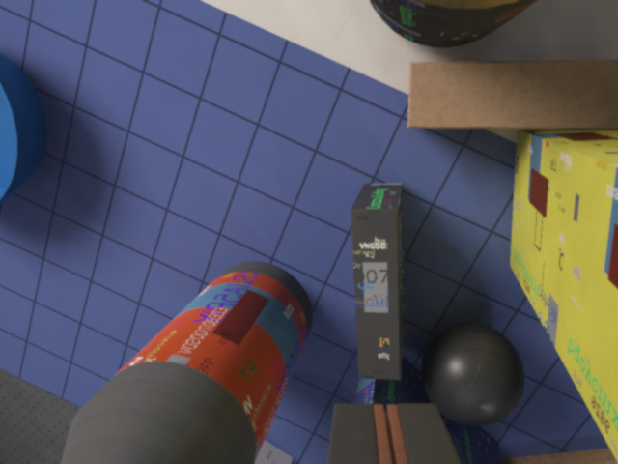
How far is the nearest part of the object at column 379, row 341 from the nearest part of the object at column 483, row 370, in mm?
around 11 mm
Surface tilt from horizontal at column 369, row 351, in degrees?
around 0 degrees
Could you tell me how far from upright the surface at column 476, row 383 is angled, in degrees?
around 67 degrees
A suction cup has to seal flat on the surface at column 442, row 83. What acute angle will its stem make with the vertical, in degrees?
around 0 degrees
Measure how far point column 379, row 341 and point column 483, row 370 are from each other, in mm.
around 48 mm
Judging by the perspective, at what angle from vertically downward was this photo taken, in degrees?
around 22 degrees
